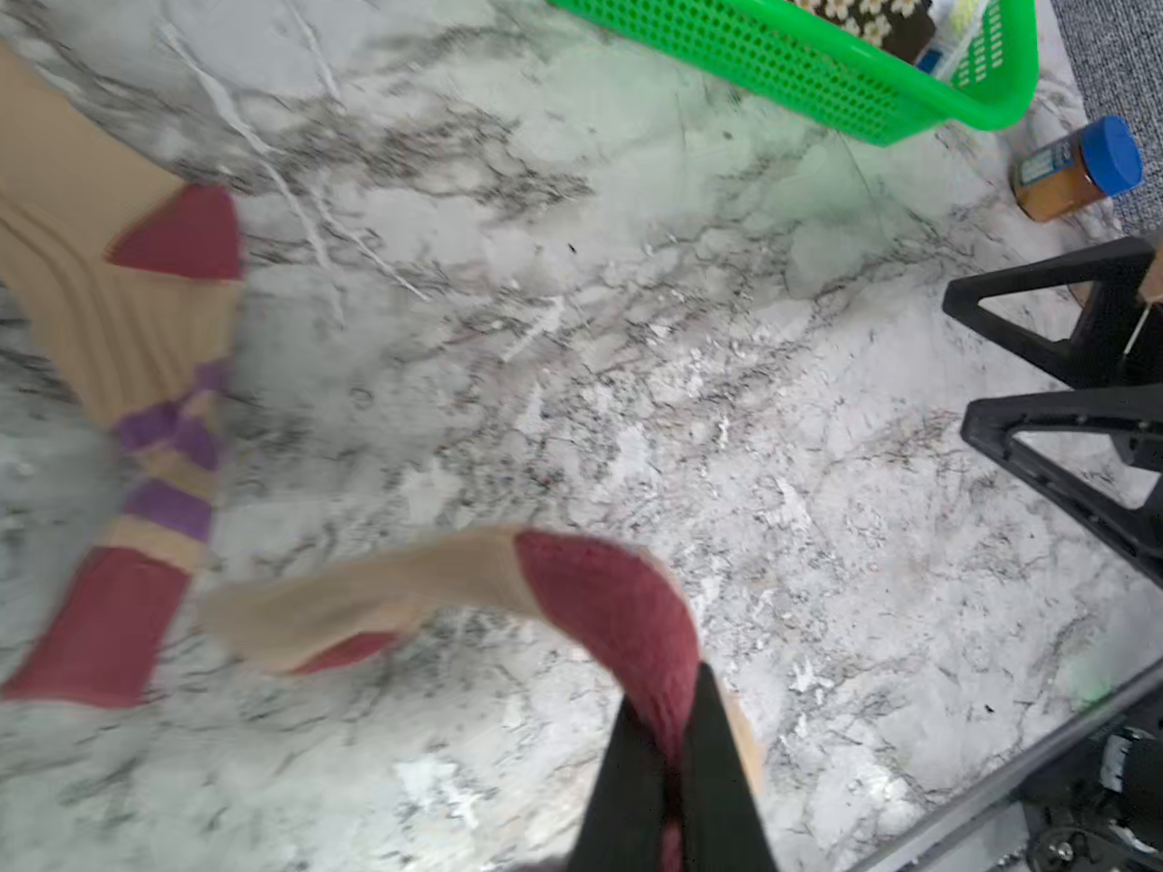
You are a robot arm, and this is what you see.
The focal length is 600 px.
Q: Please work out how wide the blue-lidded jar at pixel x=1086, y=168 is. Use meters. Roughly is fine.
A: about 0.06m
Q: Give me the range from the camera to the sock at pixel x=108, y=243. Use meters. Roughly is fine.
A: about 0.25m
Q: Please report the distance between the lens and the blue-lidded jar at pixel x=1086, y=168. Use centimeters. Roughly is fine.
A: about 49cm
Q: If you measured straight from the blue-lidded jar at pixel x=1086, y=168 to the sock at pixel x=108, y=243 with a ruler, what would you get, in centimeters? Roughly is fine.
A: about 63cm
